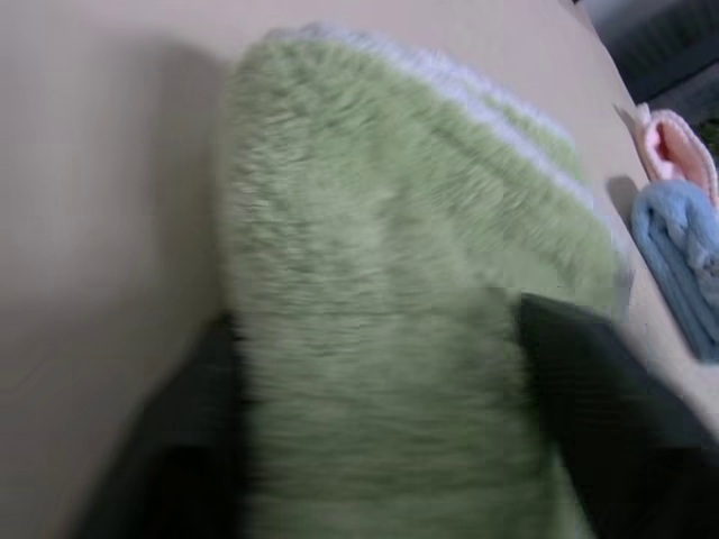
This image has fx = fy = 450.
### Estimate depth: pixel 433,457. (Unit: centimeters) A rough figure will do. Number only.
8

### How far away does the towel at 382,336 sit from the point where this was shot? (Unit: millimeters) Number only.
82

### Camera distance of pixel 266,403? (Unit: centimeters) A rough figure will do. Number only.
7

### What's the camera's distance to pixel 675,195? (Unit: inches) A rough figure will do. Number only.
13

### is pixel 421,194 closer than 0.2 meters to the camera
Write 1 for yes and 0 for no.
1

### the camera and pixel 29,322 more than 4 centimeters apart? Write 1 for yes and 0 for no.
1

